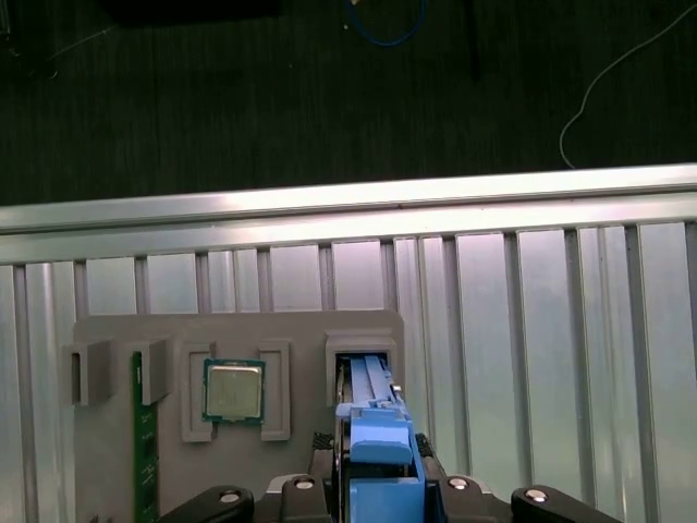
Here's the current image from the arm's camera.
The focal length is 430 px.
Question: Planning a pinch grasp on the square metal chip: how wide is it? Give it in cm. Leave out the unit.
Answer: 3.5

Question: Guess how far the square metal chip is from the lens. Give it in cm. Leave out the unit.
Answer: 25.5

